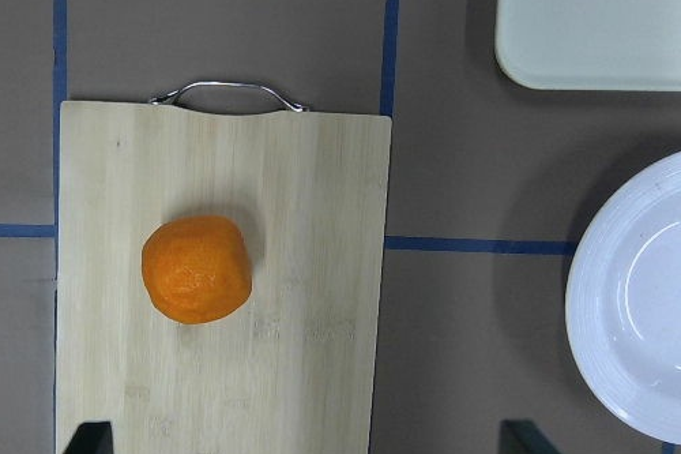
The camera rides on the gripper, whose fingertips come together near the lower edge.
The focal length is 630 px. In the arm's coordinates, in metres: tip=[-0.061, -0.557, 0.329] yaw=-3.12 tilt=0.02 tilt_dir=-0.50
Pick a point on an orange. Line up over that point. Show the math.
Orange: pixel (198, 269)
Where the gripper would land: (276, 249)
Gap right in the picture ~ -0.052 m
Gap up in the picture ~ -0.004 m
Picture right, in the arm's axes = (cos(yaw), sin(yaw)) = (cos(-3.12), sin(-3.12)) = (-1.000, -0.022)
Picture up, in the arm's axes = (-sin(yaw), cos(yaw)) = (0.022, -1.000)
Move = gap right * picture right + gap up * picture up = -0.052 * (-1.000, -0.022) + (-0.004) * (0.022, -1.000) = (0.052, 0.005) m
Target = tip + move = (-0.061, -0.557) + (0.052, 0.005) = (-0.009, -0.552) m
Distance to move = sqrt(0.052**2 + 0.005**2) = 0.052 m
Lined up before the move (within 0.02 m)? 0.052 >= 0.02, so no
